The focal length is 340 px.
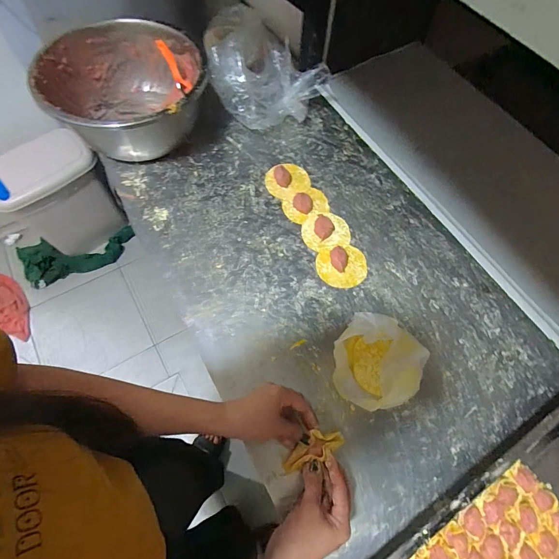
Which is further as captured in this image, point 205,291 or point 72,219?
point 72,219

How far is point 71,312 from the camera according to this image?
137.3cm

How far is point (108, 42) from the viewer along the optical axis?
2.111ft

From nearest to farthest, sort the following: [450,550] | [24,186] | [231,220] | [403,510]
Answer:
[450,550] → [403,510] → [231,220] → [24,186]

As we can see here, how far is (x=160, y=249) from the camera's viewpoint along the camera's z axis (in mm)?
582

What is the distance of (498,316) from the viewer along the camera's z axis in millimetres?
537

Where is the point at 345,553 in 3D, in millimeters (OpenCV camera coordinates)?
(79, 331, 405)

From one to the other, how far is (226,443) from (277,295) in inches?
32.81

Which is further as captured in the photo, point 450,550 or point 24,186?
point 24,186

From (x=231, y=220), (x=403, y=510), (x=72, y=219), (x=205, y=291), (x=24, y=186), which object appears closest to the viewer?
(x=403, y=510)

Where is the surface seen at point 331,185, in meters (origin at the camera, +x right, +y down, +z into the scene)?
(0.099, -0.179, 0.640)

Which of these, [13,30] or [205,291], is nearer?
[205,291]

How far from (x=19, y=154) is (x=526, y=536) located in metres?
1.58

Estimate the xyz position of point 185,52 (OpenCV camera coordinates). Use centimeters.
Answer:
(-18.1, -43.8, 64.7)

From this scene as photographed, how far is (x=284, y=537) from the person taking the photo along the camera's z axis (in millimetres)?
347

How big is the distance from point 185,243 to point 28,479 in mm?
440

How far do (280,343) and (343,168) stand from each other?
14.44 inches

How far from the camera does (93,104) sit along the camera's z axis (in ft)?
2.28

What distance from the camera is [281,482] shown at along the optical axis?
44.8 centimetres

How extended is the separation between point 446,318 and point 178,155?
571mm

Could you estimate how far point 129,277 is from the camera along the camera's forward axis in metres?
1.41

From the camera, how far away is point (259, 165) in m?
0.66

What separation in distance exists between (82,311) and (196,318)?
109.3cm
